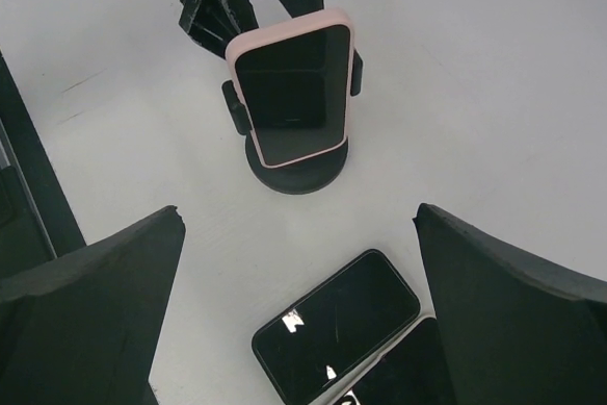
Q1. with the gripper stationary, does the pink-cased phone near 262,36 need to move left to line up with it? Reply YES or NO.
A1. NO.

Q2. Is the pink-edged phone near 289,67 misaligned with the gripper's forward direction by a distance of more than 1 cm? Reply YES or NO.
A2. YES.

